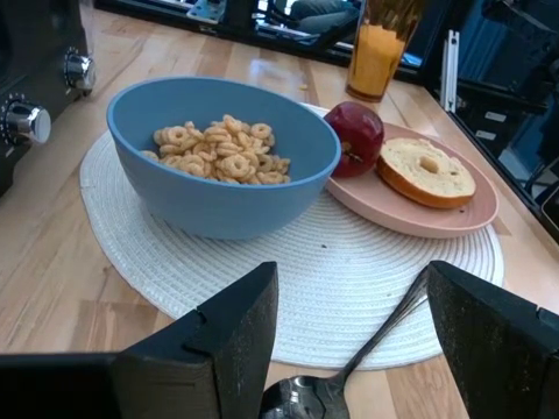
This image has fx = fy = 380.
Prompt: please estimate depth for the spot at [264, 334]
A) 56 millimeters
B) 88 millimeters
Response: B) 88 millimeters

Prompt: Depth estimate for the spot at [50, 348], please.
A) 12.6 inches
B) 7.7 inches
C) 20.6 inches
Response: B) 7.7 inches

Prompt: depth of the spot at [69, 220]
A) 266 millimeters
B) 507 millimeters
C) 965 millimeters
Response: A) 266 millimeters

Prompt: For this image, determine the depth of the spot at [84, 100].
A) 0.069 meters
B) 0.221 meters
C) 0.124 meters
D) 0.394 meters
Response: D) 0.394 meters

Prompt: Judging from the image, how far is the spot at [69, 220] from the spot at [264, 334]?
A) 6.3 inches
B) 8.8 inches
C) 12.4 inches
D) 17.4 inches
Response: B) 8.8 inches

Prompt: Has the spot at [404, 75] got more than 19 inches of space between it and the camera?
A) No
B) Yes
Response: B) Yes

